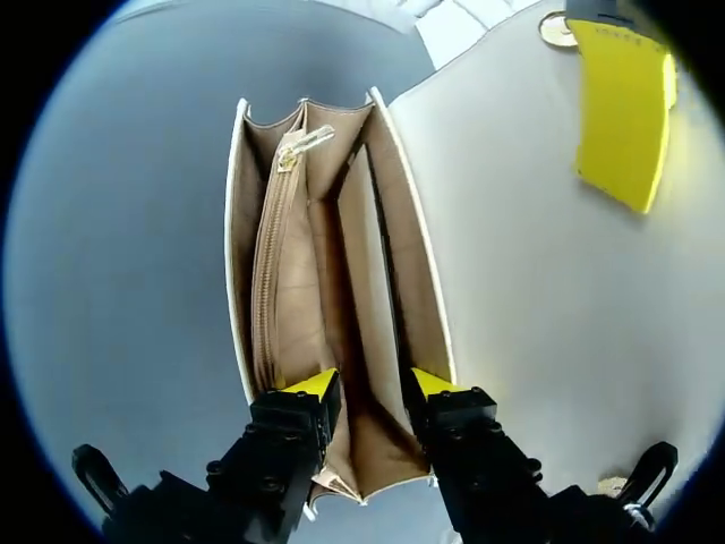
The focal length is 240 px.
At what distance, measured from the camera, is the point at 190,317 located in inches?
5.65

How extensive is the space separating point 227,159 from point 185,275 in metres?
0.11

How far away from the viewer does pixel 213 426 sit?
141 mm

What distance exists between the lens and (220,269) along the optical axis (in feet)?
0.53

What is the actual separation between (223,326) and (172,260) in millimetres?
69

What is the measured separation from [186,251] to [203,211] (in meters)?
0.04

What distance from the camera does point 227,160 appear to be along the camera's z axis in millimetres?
161

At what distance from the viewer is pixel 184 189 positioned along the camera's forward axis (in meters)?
0.14

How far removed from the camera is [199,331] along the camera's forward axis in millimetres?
147

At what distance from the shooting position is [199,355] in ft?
0.48

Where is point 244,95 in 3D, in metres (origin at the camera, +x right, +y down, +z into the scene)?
(-0.136, -0.191, 0.162)

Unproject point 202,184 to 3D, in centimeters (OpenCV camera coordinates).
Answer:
(-14.5, -8.1, 14.9)

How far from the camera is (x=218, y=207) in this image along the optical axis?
15.9cm

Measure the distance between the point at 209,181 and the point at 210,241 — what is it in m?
0.05

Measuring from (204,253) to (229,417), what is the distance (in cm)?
13.8

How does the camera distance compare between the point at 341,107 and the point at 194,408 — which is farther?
the point at 341,107

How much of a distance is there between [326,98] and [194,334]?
28.1 centimetres

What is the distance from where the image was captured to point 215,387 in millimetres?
149

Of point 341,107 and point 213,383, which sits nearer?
point 213,383

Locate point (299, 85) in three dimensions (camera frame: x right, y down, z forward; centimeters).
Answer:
(-8.9, -22.6, 19.8)
